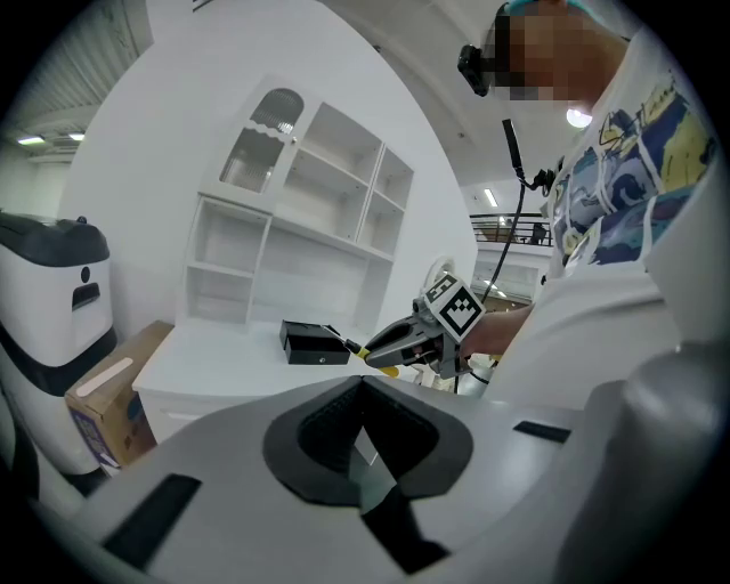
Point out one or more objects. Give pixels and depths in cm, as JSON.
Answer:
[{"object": "box", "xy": [310, 343], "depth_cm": 66.4}]

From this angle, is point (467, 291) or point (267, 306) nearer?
point (467, 291)

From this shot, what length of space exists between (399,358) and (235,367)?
0.47 metres

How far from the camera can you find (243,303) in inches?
30.13

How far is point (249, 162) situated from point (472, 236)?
99.27 inches

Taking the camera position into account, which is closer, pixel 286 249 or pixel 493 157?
pixel 286 249

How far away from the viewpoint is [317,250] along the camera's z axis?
944mm

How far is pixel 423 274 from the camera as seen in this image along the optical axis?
152.1cm

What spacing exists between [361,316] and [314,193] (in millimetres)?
802

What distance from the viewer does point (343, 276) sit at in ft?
3.53

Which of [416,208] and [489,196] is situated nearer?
[416,208]

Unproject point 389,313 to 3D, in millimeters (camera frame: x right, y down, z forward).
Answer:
(203, 171, 1341)

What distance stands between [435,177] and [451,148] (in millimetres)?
2293

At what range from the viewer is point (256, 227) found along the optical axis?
0.73 metres

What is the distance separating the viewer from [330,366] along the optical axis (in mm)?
594

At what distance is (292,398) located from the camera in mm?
72

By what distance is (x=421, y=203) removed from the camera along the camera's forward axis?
1.33m

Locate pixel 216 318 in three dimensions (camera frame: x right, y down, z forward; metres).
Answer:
(-0.674, 0.125, 0.639)
